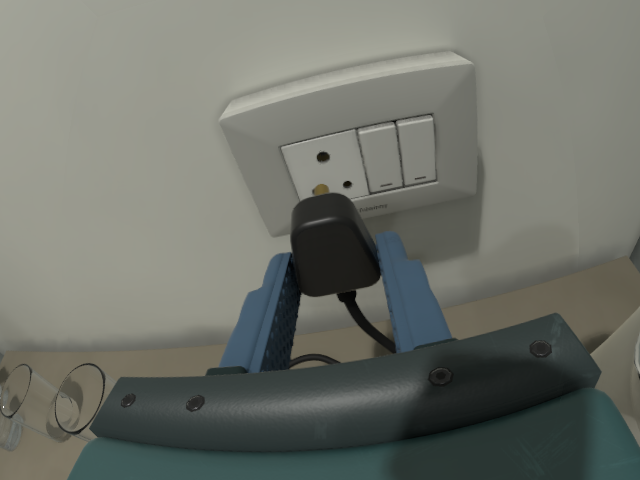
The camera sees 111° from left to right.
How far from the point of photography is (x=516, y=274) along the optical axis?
1.061ft

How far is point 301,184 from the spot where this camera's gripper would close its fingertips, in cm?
6.7

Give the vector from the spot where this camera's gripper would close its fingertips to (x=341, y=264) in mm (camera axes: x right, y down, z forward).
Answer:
(1, 0, -17)

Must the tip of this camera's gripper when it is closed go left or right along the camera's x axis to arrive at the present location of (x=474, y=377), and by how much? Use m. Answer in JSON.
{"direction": "right", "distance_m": 0.020}

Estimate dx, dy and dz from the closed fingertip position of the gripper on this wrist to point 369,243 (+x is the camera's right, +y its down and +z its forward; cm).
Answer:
(1.3, -0.8, -1.6)

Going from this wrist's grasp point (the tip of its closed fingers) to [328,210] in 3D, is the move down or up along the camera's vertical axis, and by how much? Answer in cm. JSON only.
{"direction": "up", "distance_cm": 2.1}

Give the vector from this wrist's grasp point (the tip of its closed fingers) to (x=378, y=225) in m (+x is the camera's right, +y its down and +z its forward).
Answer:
(0.041, -0.022, 0.121)

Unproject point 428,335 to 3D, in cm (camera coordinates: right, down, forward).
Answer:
(2.8, 2.5, 8.0)

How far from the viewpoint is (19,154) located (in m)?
0.204

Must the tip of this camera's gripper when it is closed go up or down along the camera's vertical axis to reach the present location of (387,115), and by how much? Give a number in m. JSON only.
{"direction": "up", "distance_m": 0.078}

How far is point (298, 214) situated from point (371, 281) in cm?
4.4

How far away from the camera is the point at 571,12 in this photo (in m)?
0.143

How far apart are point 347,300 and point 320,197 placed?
0.181 feet

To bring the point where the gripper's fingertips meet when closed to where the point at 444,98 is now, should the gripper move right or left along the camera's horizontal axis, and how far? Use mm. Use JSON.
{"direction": "right", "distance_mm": 61}

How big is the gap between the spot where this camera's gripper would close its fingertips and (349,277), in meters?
0.014

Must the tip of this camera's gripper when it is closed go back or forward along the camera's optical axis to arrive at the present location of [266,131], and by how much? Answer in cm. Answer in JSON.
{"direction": "forward", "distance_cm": 2.3}

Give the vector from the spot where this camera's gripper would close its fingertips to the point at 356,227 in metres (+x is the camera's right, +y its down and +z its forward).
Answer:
(0.006, -0.015, -0.028)

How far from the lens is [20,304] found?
0.360 m

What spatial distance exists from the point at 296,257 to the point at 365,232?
30 millimetres

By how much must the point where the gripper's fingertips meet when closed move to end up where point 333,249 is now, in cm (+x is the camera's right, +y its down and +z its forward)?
(-0.3, -0.6, -2.3)
